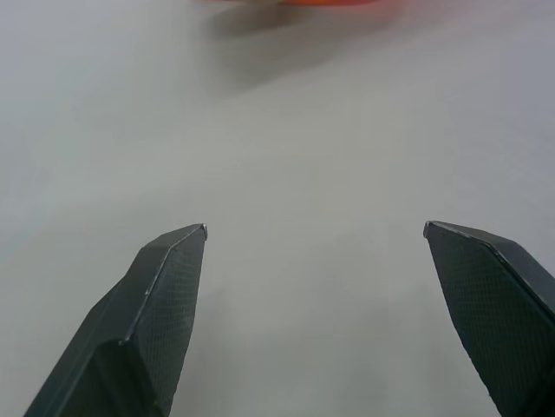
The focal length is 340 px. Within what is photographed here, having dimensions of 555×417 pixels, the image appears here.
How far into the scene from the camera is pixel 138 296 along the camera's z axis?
6.2 cm

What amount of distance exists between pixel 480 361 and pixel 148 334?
69 millimetres

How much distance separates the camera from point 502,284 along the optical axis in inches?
2.62

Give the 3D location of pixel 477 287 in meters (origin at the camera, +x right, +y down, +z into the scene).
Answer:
(0.044, 0.017, 0.075)

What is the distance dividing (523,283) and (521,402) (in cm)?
2.2

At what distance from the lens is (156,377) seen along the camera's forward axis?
0.205 feet

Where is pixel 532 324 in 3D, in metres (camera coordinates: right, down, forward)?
(0.045, 0.020, 0.059)

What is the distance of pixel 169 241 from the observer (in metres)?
0.08

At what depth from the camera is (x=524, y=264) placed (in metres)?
0.07

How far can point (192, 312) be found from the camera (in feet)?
0.28

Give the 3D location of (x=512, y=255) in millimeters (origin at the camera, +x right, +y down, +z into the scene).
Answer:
(47, 9, 68)

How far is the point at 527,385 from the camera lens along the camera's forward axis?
0.197 ft

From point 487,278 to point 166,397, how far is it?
7.0cm

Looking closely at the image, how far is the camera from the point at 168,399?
0.07 meters

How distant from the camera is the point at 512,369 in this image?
0.210 feet
